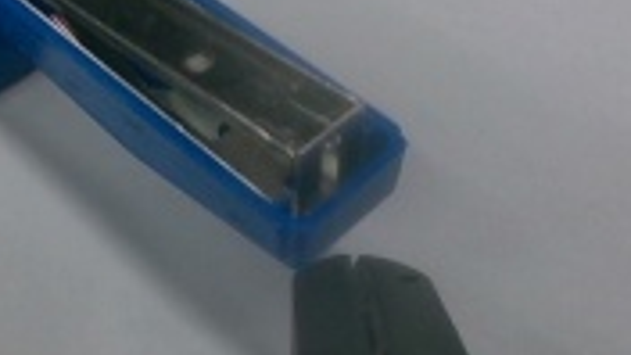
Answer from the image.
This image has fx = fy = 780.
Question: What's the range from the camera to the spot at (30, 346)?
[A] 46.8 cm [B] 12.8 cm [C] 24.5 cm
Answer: [B]

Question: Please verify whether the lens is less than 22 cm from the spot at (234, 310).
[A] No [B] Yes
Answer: [B]

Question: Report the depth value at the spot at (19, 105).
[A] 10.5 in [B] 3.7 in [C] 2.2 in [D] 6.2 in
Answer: [D]

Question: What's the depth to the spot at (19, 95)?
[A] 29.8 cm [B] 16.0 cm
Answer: [B]

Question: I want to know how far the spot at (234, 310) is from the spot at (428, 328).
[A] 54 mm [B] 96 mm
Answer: [A]

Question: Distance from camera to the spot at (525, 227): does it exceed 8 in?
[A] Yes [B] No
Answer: [B]

